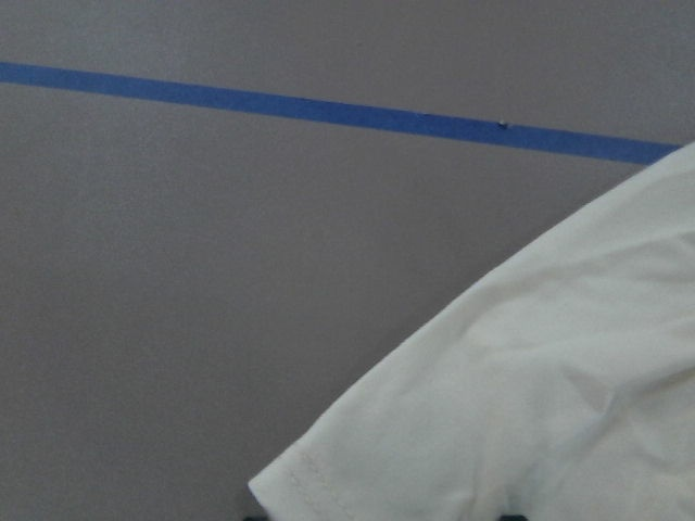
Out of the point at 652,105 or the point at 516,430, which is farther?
the point at 652,105

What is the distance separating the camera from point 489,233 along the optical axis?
0.18m

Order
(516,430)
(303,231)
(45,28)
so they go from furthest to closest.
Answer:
(45,28), (303,231), (516,430)

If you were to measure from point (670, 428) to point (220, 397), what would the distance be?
14.2 centimetres

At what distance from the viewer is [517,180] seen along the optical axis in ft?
0.61

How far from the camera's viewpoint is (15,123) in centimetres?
21.2

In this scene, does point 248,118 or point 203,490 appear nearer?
point 203,490

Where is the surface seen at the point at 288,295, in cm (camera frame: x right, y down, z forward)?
(-2.1, 1.1, 17.9)

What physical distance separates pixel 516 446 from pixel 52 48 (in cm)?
24.7

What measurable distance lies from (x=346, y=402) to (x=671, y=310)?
0.357 feet

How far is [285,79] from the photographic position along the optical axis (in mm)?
208

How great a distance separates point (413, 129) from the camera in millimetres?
197

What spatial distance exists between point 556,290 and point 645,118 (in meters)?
0.08

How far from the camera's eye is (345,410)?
16.1 centimetres

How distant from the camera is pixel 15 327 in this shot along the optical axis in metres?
0.18

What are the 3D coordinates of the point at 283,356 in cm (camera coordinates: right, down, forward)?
(-2.2, 3.2, 17.3)

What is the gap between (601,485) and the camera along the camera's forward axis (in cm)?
15.0

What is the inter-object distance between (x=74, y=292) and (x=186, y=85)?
3.74 inches

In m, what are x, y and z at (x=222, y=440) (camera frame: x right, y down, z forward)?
(-0.041, 0.058, 0.165)

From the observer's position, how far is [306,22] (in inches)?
8.55

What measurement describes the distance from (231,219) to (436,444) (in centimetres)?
10.7

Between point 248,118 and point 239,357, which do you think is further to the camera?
point 248,118

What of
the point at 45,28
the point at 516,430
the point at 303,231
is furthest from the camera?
the point at 45,28
